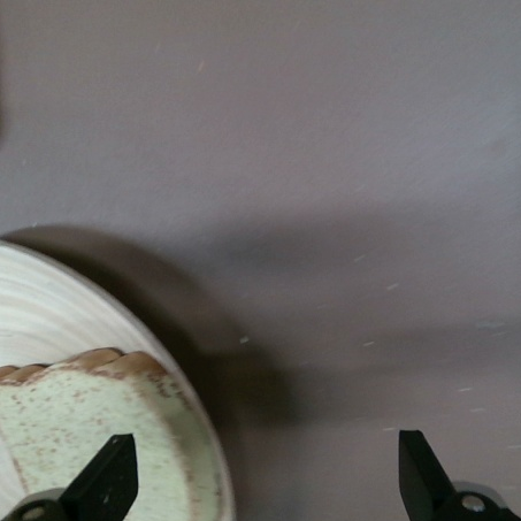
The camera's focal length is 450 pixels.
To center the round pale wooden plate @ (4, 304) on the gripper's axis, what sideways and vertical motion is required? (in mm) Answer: 157 millimetres left, then 34 millimetres up
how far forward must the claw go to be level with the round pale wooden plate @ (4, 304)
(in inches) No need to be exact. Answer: 4 inches
